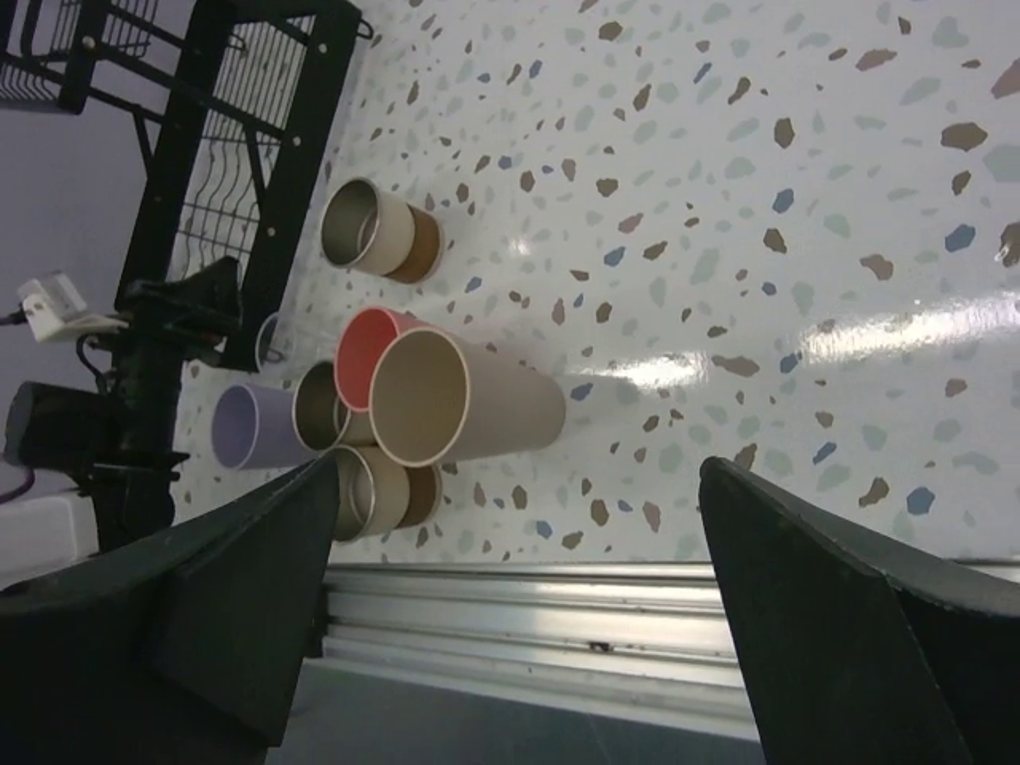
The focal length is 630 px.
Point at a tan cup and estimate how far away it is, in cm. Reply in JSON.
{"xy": [448, 402], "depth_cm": 45.2}
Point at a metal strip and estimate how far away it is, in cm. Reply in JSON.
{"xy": [625, 641], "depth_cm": 42.5}
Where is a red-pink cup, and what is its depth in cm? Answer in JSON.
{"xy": [376, 325], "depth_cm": 47.1}
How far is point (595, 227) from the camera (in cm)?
47.7
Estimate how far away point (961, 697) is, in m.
0.061
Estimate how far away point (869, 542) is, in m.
0.090
